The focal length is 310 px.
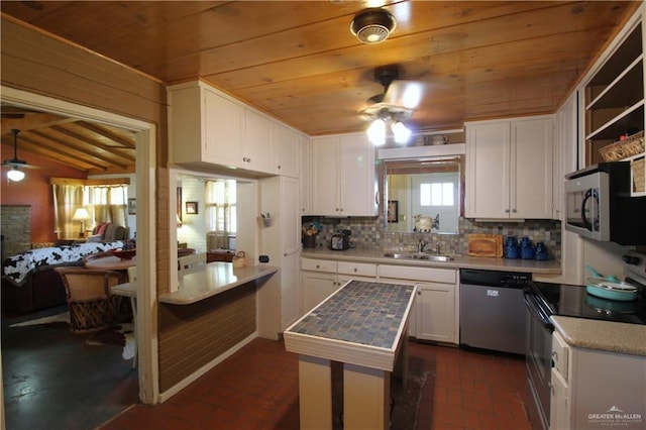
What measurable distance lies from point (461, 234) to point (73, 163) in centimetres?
867

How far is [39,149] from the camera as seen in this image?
6.50 meters

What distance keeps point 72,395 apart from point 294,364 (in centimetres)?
172

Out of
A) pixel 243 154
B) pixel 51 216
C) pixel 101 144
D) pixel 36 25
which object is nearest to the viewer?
pixel 36 25

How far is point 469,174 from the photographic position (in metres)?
3.21

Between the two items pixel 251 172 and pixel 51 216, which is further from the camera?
pixel 51 216

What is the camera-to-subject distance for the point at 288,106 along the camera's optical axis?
2.78 metres

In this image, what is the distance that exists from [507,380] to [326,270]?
1.92 meters

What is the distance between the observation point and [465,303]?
9.74 feet

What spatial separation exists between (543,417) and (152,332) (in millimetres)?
2507

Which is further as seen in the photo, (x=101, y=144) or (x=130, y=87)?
(x=101, y=144)

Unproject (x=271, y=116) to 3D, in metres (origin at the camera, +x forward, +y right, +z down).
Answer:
(3.02, -0.51, -0.97)

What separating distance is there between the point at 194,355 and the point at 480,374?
2.44 metres

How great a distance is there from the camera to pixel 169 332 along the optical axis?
2344mm

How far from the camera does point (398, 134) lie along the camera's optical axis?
85.1 inches

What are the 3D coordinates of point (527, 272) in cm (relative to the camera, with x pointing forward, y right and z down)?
(277, 184, 51)

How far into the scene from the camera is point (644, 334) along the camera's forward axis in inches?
53.0

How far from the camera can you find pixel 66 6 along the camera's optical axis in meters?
1.38

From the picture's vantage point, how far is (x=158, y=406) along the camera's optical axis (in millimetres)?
2234

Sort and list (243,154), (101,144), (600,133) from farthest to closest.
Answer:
(101,144) > (243,154) > (600,133)

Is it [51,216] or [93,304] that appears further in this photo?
[51,216]

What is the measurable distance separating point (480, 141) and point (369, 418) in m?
2.77

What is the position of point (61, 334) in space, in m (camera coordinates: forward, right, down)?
(3.46, -2.95, 1.35)
